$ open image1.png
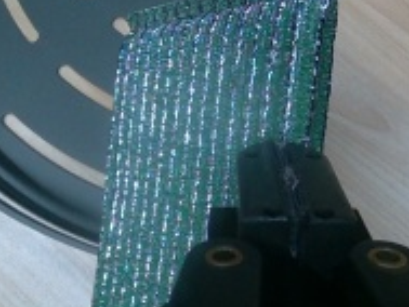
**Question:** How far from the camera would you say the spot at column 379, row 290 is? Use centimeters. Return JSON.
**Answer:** {"result_cm": 6.3}

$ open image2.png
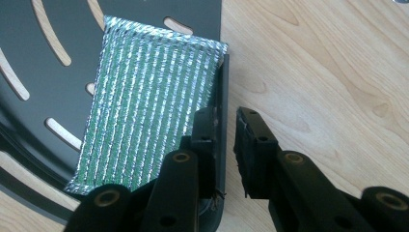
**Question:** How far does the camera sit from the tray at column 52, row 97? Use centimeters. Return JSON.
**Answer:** {"result_cm": 16.1}

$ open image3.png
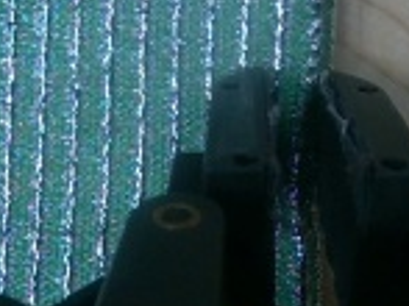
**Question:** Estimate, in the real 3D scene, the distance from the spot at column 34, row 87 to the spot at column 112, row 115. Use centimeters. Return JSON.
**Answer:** {"result_cm": 1.6}

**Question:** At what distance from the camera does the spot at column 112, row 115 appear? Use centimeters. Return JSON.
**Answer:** {"result_cm": 10.8}

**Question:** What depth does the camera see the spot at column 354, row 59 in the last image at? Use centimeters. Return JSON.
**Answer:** {"result_cm": 10.8}

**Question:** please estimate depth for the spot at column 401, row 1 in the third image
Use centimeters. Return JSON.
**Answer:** {"result_cm": 11.3}

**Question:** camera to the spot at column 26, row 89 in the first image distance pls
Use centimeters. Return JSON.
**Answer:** {"result_cm": 26.5}

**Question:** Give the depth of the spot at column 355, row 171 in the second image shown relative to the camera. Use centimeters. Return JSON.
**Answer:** {"result_cm": 17.9}

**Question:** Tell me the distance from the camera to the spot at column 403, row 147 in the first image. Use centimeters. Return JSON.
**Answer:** {"result_cm": 25.4}

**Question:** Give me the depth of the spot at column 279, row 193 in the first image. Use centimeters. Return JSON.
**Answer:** {"result_cm": 8.8}

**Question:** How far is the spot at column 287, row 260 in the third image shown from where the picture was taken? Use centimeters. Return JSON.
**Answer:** {"result_cm": 10.0}

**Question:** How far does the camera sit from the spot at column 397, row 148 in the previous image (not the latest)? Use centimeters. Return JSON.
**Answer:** {"result_cm": 18.3}

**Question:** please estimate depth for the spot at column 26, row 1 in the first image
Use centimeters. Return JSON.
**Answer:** {"result_cm": 27.2}

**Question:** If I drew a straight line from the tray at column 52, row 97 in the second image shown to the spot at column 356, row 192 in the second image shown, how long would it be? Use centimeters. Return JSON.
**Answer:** {"result_cm": 26.2}

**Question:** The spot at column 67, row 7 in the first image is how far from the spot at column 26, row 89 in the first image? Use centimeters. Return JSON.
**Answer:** {"result_cm": 5.2}

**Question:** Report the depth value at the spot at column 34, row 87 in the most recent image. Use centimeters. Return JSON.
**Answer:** {"result_cm": 11.1}

